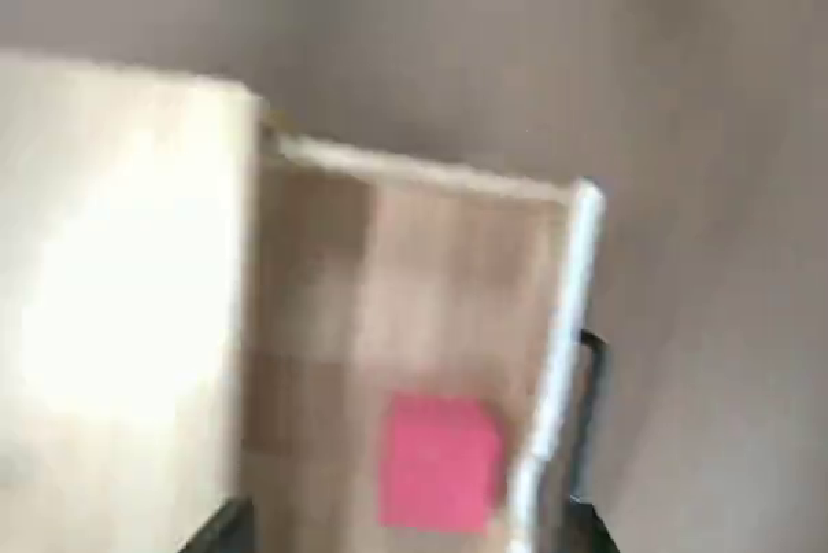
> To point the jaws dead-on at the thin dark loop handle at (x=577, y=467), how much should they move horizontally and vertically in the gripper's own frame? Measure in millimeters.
Shift 119 millimeters right and 96 millimeters down.
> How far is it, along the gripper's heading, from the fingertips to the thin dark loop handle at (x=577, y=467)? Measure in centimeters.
28.6 centimeters in the pointing direction.
